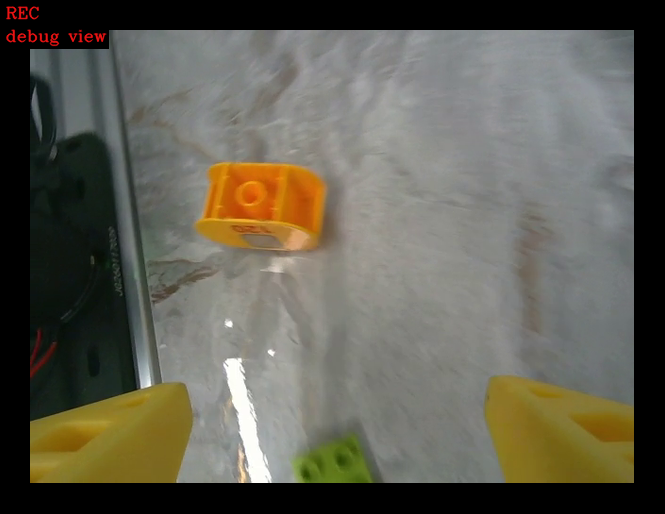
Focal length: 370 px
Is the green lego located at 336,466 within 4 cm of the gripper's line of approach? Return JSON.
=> {"estimate": false}
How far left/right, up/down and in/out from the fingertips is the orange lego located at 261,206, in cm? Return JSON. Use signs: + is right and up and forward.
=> {"right_cm": -3.5, "up_cm": 1.9, "forward_cm": 9.9}
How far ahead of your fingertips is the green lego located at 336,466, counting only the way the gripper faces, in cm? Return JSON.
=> {"estimate_cm": 3.6}
